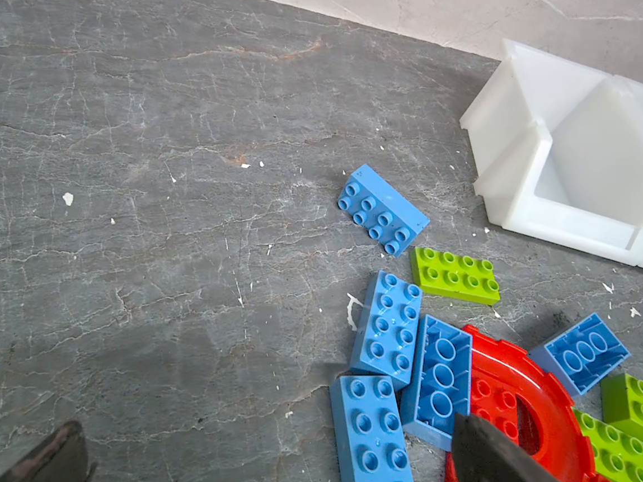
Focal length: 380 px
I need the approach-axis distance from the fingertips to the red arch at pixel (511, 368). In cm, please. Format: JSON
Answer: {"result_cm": 12.1}
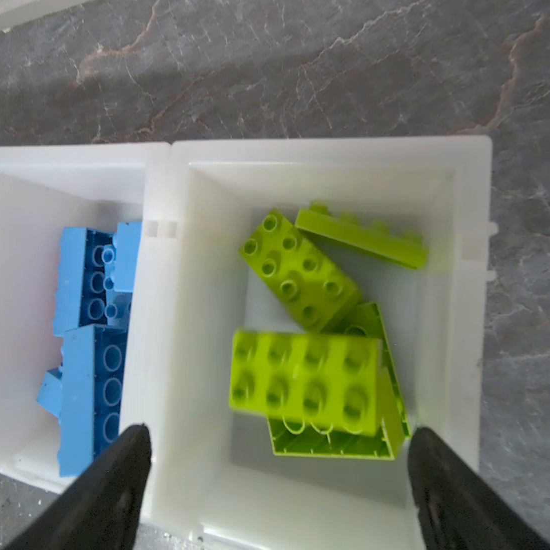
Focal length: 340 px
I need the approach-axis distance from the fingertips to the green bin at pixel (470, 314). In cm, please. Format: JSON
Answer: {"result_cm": 2.4}
